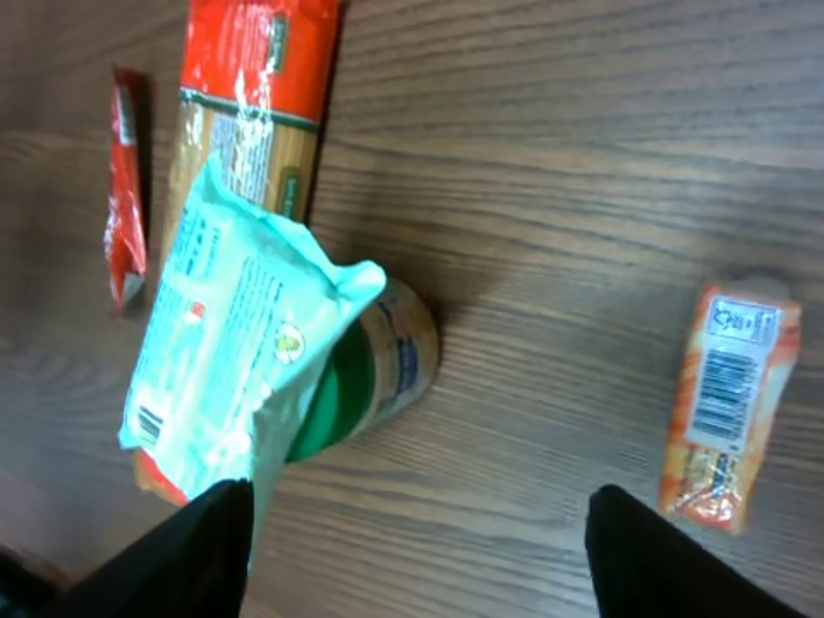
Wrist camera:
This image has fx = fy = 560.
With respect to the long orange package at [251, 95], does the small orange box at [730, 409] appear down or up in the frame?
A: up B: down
B
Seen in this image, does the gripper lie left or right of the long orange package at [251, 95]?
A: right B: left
A
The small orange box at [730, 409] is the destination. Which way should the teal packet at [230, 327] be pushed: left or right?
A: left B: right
B
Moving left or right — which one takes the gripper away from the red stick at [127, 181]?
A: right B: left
A
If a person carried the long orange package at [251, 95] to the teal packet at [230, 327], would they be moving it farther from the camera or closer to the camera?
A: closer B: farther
A
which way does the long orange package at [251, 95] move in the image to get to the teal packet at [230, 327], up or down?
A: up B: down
B
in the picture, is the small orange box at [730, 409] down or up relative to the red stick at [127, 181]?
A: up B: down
B
